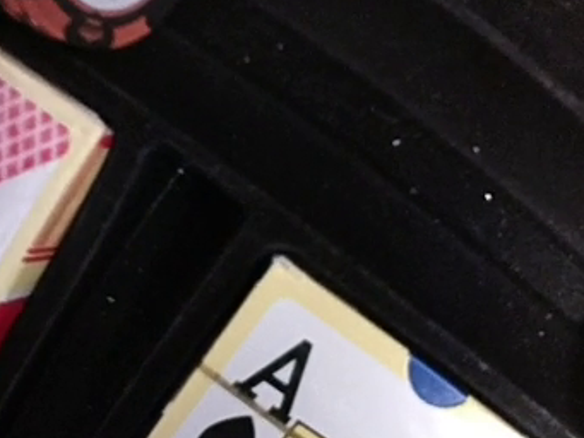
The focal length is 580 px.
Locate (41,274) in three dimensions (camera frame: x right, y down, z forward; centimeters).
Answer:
(-4.4, 0.9, 9.6)

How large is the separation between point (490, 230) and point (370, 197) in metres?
0.021

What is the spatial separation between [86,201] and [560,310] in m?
0.084

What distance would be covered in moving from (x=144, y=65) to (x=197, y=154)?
0.071ft

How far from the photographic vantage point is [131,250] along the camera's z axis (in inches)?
3.78

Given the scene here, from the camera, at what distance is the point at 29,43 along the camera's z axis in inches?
3.47

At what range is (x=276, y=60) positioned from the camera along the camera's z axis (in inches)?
3.87

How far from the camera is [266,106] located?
9.7 centimetres

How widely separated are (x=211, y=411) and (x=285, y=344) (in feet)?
0.054

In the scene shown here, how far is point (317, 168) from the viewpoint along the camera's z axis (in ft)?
0.312

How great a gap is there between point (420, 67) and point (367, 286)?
3.9cm

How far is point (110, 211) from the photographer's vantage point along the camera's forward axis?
9.2 cm

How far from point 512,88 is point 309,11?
0.121 feet

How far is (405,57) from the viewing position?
97 mm

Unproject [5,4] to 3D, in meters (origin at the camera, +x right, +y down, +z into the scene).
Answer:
(-0.044, -0.035, 0.080)

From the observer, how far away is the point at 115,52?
0.310ft

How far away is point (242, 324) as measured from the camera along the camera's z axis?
8.8 centimetres

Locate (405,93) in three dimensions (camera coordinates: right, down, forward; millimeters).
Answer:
(19, -22, 97)
